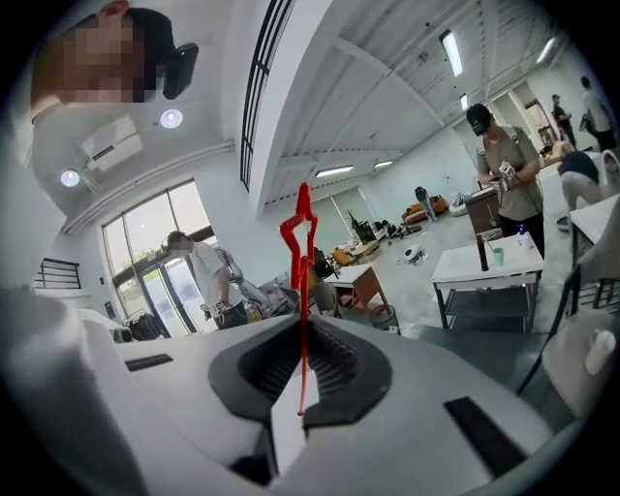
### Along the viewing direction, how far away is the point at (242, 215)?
383.1 cm, roughly.

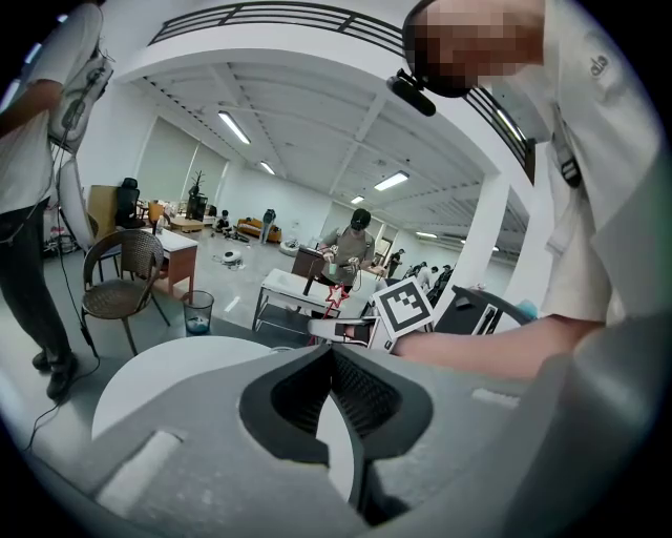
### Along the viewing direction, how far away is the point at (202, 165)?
338.1 cm, roughly.

